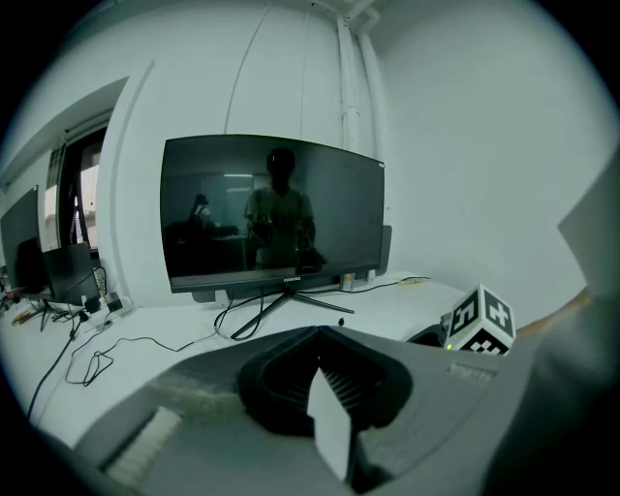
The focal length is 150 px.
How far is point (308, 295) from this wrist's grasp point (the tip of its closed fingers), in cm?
39.2

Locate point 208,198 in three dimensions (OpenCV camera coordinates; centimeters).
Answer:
(-22.3, -11.3, 26.5)

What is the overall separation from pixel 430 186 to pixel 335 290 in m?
0.690

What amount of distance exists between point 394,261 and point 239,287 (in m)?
0.829

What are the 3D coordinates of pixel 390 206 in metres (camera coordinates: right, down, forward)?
(0.382, -0.215, 0.653)

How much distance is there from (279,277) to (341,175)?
314mm

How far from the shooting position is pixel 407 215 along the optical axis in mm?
722

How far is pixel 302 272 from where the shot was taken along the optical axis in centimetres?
37.9

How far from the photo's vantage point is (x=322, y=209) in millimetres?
364

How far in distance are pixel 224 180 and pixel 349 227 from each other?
1.094 ft

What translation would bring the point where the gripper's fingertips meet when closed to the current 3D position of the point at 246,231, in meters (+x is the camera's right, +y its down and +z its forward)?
(-0.157, -0.097, 0.199)

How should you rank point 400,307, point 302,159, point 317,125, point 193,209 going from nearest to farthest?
point 193,209, point 302,159, point 400,307, point 317,125

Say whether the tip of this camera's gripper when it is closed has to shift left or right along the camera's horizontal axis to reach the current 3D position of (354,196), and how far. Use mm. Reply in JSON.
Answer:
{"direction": "right", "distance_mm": 108}

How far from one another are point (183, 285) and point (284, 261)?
254mm

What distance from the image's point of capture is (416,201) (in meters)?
0.665

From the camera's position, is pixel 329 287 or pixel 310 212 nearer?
pixel 310 212

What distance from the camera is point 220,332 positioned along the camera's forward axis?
29.3 centimetres

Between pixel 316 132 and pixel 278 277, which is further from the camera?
pixel 316 132

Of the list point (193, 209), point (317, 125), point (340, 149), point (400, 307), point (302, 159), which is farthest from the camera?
point (317, 125)

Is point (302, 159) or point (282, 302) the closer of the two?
point (302, 159)

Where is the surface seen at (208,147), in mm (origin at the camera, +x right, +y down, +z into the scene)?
(-227, -225, 240)

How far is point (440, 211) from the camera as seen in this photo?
0.561 m

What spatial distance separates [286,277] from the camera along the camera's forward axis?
365 millimetres

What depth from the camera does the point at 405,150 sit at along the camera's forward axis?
65.1 cm

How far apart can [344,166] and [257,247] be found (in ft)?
1.023

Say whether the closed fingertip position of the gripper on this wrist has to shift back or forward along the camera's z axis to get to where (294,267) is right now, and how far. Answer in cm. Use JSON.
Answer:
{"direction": "forward", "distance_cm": 25.8}

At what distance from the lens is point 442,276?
576 mm
